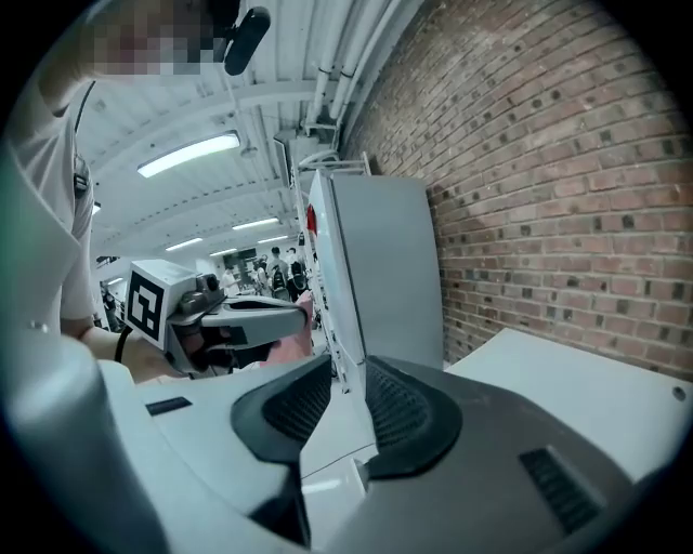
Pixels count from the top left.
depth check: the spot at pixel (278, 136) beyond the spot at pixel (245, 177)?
No.

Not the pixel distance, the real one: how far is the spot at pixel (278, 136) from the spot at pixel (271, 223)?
Roughly 2.81 meters.

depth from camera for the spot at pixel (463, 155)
Roughly 0.53 meters.

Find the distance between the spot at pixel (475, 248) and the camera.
Roughly 0.62 meters.

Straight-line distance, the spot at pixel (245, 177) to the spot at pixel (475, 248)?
Roughly 3.33 meters.

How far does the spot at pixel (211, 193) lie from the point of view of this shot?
Roughly 2.32 meters.

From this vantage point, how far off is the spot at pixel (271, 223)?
Roughly 3.91 meters.

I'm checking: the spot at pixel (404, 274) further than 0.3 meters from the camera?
Yes.

